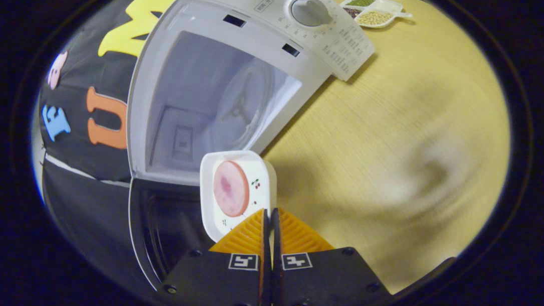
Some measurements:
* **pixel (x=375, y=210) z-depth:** 14 centimeters
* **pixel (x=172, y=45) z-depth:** 9 centimeters
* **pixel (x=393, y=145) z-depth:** 14 centimeters
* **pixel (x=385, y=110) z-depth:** 15 centimeters
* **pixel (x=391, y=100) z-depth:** 14 centimeters
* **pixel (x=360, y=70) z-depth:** 17 centimeters
